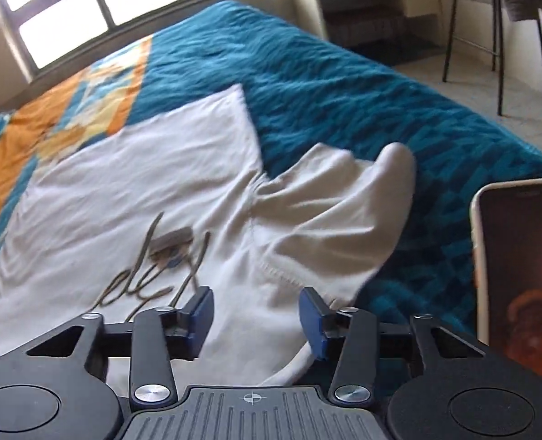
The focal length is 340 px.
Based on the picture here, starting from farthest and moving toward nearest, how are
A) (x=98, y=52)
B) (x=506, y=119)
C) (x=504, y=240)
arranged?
(x=98, y=52) > (x=506, y=119) > (x=504, y=240)

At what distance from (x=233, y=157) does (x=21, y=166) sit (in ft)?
2.055

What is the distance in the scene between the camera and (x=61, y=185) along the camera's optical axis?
0.482 meters

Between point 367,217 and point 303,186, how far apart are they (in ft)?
0.260

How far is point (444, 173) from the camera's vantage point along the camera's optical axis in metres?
0.232

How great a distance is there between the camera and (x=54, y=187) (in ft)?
1.596

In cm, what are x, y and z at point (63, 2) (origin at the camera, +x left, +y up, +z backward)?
(135.7, 145.0, -158.8)

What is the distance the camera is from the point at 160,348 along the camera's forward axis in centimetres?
7.3

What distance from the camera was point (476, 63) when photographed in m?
1.621

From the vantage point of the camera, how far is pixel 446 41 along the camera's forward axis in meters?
1.801

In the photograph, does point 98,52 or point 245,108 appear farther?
point 98,52

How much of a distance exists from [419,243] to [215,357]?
0.485 ft

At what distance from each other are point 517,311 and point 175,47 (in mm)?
1145

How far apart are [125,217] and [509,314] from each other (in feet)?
1.217

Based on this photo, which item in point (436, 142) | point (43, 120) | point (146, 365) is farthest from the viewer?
point (43, 120)

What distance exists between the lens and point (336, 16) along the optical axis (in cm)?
179.0

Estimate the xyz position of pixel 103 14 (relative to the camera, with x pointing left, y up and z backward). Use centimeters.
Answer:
(108.5, 135.5, -173.3)

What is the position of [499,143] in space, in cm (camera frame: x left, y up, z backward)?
(-18.9, 6.2, -22.7)

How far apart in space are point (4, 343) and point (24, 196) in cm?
35.5

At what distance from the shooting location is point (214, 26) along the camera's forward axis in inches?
42.52

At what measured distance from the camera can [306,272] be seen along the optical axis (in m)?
0.204

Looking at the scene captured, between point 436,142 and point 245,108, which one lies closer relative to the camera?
point 436,142

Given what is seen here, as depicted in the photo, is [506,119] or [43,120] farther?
[506,119]
